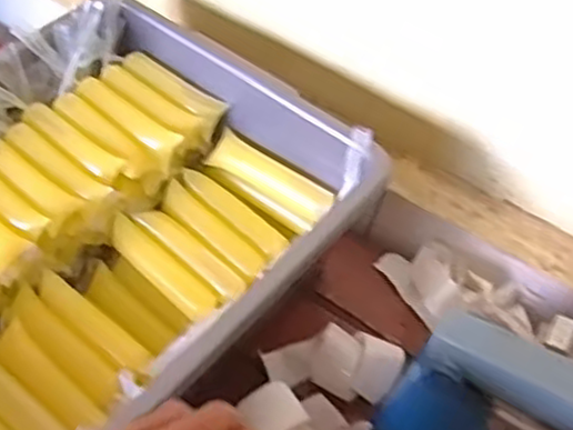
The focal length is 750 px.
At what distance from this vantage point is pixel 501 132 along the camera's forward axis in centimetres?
79.4

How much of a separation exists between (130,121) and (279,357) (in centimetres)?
23.7

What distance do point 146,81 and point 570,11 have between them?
40.4 centimetres

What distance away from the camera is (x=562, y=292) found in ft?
2.02

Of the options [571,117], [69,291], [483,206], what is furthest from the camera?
[571,117]

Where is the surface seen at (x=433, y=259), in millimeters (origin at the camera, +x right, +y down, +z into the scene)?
(113, 34, 635)

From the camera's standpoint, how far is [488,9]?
0.79 meters

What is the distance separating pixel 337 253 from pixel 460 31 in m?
0.29

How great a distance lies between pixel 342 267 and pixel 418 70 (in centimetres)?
26.9

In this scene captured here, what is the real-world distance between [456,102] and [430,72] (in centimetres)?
4.0

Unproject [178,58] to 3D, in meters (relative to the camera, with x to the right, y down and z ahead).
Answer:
(-0.094, -0.136, 0.640)

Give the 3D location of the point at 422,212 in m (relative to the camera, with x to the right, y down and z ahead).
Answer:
(0.106, -0.003, 0.642)

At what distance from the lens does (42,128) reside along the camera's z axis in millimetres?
598

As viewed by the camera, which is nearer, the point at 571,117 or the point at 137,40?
the point at 137,40

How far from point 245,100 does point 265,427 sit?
0.840 feet

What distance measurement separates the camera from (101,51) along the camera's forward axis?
635 mm

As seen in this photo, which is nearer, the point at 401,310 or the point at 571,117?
the point at 401,310

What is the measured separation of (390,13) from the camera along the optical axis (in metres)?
0.81

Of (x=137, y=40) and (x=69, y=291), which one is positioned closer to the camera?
(x=69, y=291)

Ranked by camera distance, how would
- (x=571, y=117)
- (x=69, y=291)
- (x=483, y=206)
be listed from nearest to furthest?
(x=69, y=291) < (x=483, y=206) < (x=571, y=117)

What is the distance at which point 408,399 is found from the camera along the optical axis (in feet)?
1.70

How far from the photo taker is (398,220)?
0.65m

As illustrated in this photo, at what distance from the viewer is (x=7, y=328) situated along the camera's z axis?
1.699 feet
